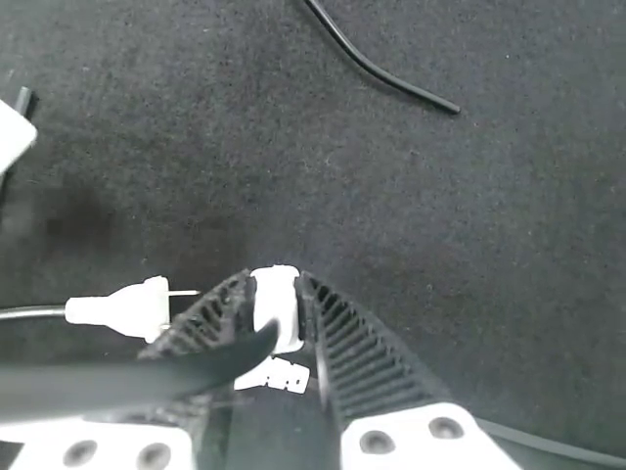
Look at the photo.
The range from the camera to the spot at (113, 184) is 185 millimetres.
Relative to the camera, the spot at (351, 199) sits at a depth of 185 millimetres.
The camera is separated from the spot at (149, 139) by 188 millimetres.
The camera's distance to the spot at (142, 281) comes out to 178 millimetres.
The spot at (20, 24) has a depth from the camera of 196 millimetres.
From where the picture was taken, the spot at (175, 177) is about 186 millimetres away.
